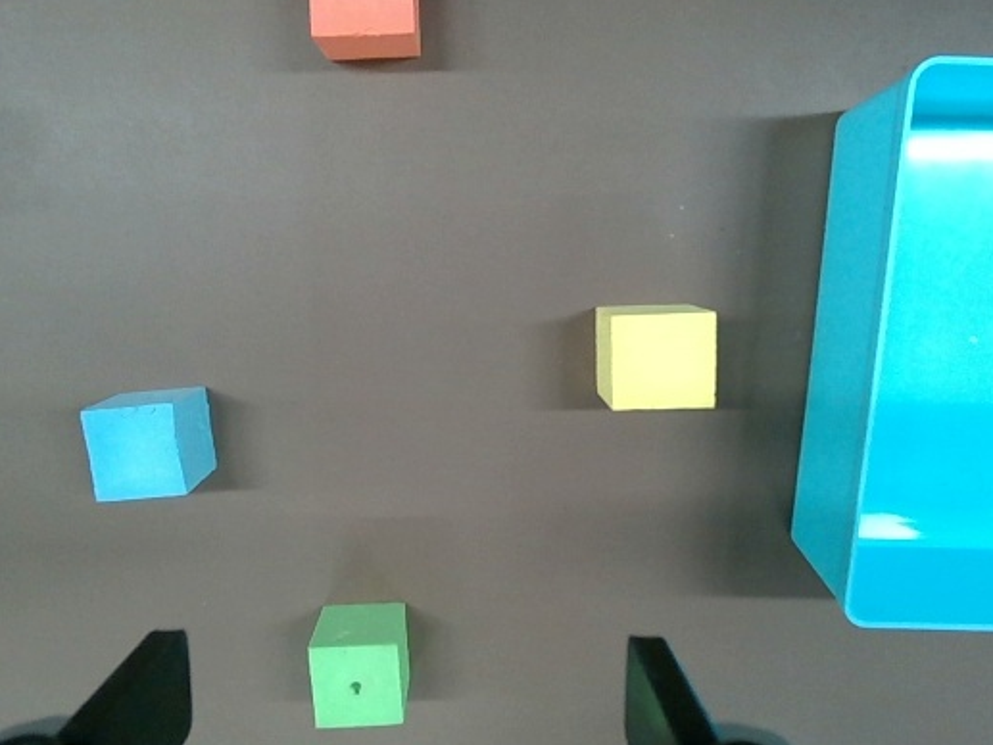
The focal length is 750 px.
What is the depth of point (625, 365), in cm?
44.4
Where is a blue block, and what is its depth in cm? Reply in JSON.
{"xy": [148, 436], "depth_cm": 46.8}
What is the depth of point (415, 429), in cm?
52.7
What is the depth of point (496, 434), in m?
0.527
